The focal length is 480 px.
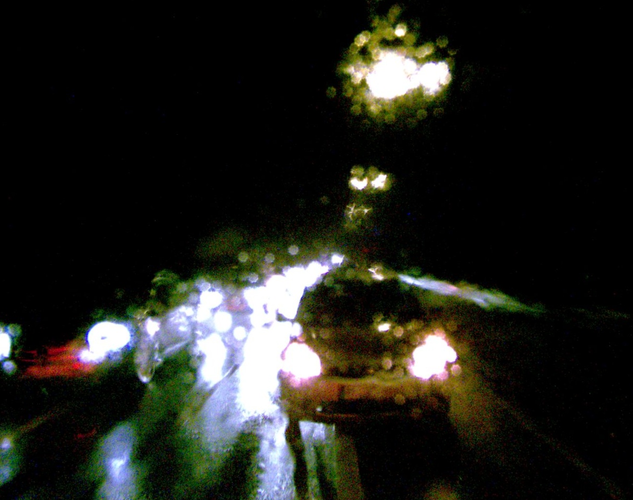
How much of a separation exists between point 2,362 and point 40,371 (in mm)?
469

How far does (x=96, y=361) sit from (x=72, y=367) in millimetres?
272

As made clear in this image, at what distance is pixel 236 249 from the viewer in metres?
8.95

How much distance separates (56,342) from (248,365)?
323cm

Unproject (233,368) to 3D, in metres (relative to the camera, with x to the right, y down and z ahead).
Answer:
(-1.37, 1.96, 7.83)

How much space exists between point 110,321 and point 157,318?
26.1 inches

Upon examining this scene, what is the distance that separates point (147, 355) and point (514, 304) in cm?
699

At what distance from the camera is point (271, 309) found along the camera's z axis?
14.0 m

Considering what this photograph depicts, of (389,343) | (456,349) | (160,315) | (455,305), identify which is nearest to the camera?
(389,343)

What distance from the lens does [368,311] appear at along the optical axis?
615cm

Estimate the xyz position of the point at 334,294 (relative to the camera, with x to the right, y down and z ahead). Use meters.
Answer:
(0.21, 0.52, 5.65)

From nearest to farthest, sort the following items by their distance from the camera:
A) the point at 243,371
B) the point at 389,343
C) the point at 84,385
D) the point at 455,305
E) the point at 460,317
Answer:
the point at 389,343 < the point at 84,385 < the point at 243,371 < the point at 460,317 < the point at 455,305

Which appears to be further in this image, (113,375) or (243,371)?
(243,371)

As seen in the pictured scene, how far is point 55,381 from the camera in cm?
554

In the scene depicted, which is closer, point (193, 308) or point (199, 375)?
point (199, 375)

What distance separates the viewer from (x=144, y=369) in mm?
6407

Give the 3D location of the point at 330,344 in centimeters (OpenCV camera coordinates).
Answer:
(14, 92, 460)

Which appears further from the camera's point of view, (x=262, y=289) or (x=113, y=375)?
(x=262, y=289)

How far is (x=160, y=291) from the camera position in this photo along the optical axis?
783 centimetres

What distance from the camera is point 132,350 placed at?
6116 mm

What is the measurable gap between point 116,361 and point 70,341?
59cm

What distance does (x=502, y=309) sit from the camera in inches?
384

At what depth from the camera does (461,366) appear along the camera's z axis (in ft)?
23.9
